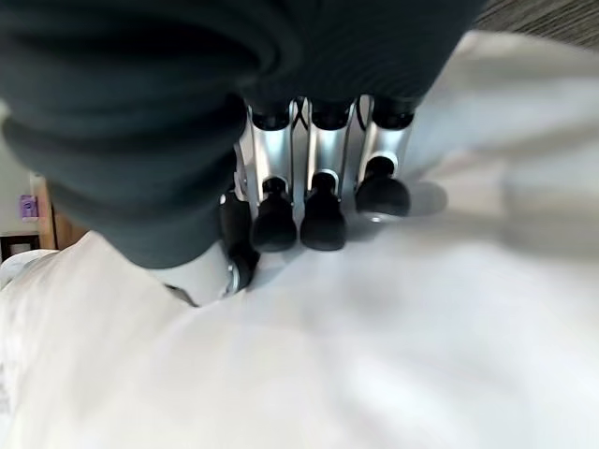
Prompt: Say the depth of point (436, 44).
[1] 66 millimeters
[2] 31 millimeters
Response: 1

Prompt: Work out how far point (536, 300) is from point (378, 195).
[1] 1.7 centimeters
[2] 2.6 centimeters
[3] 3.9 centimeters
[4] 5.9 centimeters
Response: 4

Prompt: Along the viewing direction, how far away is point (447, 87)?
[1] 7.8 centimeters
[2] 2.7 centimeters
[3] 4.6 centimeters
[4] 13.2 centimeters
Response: 4

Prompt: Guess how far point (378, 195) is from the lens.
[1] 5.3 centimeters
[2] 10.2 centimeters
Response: 2

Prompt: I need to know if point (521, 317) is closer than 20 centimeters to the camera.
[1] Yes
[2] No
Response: 1

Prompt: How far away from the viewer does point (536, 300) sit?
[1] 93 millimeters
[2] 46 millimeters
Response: 1

